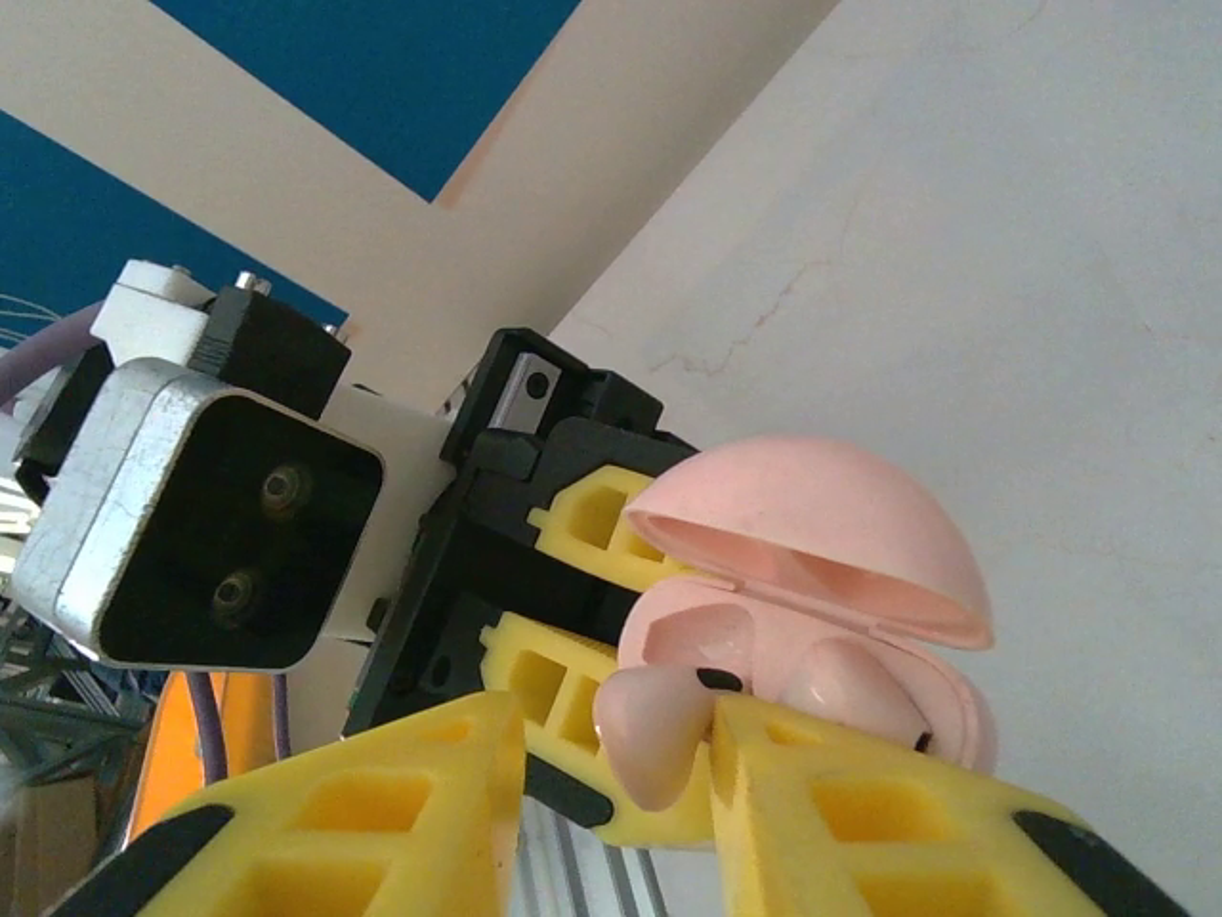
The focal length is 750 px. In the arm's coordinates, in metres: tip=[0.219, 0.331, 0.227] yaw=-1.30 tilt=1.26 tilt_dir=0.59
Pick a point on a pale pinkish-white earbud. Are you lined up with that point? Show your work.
Pale pinkish-white earbud: at (652, 707)
Going straight down, the gripper lands at: (1132, 903)
Gap right in the picture ≈ 0.009 m, after correcting for the viewing angle (in raw pixels, the point is left of the landing spot)
Gap up in the picture ≈ -0.001 m
Picture right, in the arm's axes = (cos(yaw), sin(yaw)) = (cos(-1.30), sin(-1.30)) = (0.267, -0.964)
Picture up, in the arm's axes = (-sin(yaw), cos(yaw)) = (0.964, 0.267)
Move = gap right × picture right + gap up × picture up = 0.009 × (0.267, -0.964) + (-0.001) × (0.964, 0.267) = (0.001, -0.009) m
Target = tip + move = (0.219, 0.331) + (0.001, -0.009) = (0.220, 0.322) m
Distance to move = √(0.001² + (-0.009)²) = 0.009 m
Lined up (within 0.02 m)? 0.009 < 0.02, so yes
